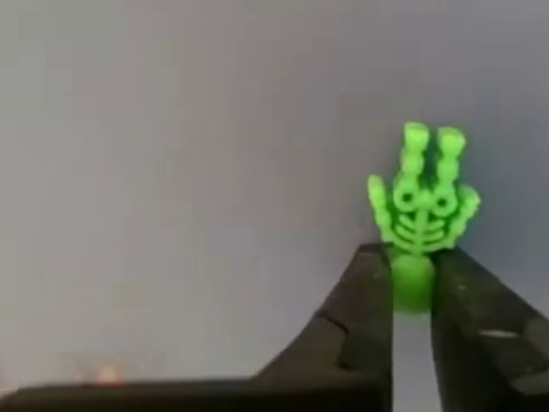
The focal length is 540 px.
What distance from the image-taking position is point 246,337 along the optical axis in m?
0.133

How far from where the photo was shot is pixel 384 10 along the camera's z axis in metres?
0.102

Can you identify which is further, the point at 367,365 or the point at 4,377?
the point at 4,377

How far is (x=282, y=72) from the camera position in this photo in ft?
0.364

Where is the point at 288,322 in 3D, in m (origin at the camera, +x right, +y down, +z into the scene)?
(0.004, 0.027, 0.129)

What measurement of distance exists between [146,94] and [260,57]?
0.087 ft

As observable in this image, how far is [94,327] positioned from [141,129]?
5.3 centimetres

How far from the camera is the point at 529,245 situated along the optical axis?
0.108 meters

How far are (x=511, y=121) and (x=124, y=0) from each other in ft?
0.270

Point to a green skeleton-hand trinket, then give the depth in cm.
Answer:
(420, 215), 9.8 cm

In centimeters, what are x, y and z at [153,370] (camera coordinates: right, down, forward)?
(-2.9, 4.1, 14.3)

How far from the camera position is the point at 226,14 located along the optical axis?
4.35 inches

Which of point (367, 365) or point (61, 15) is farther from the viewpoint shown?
point (61, 15)

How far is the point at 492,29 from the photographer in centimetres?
9.7

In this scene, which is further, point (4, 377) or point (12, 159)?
point (4, 377)

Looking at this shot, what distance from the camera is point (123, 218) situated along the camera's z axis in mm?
132

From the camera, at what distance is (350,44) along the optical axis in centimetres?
10.5
